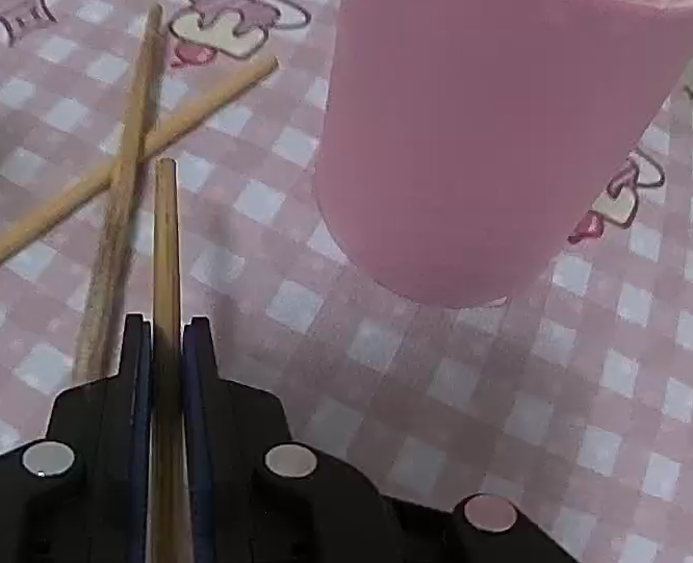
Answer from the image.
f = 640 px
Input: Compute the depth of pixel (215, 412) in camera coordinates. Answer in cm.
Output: 9.5 centimetres.
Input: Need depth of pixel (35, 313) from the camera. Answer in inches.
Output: 6.3 inches.
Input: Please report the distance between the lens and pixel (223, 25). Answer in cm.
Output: 21.8 centimetres.
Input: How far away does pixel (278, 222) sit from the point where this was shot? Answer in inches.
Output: 7.3 inches.
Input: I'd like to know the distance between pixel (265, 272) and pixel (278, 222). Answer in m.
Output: 0.017 metres.
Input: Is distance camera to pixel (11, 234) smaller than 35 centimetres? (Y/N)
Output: Y.
